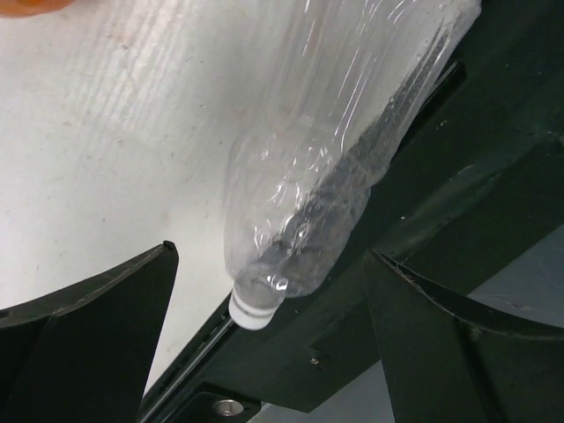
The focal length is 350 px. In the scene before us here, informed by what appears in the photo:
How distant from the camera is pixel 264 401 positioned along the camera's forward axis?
1.136 feet

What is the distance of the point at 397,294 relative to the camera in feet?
0.353

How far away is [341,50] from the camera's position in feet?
0.526

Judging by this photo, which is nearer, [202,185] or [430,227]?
[202,185]

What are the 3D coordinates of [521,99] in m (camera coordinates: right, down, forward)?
(0.125, -0.060, 0.177)

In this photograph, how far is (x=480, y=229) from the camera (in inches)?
8.98

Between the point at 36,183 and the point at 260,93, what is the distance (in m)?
0.137

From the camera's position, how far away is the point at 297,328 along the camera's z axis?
0.281 metres

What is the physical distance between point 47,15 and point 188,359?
264 millimetres

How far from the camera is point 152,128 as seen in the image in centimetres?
17.8

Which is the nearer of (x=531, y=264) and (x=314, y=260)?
(x=314, y=260)

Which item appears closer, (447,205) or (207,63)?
(207,63)

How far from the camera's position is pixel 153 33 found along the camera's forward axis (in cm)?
15.3

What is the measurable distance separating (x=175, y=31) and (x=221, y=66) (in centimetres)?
2.4

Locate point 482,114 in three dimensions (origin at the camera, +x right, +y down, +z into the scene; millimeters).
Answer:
(107, -54, 181)

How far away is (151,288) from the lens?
0.122 meters

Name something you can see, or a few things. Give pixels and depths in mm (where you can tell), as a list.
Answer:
- black rail (441, 176): 203 mm
- all-clear bottle (335, 150)

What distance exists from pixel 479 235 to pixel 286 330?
0.522ft
